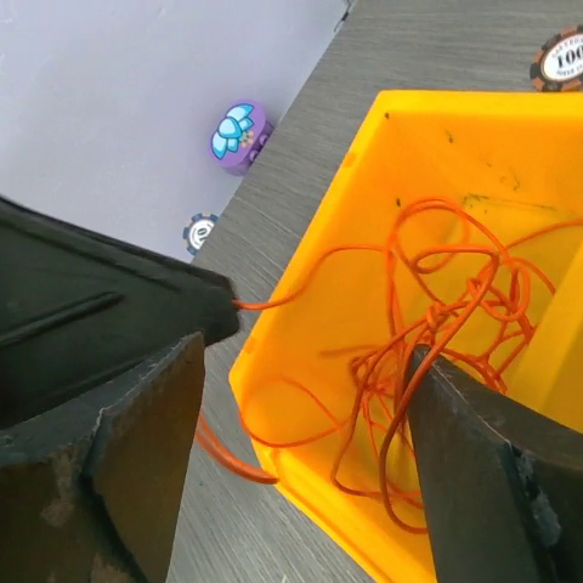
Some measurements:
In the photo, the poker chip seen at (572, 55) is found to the right of the gripper.
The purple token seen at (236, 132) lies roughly 342 mm from the fingertips.
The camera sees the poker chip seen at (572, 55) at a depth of 261 mm.
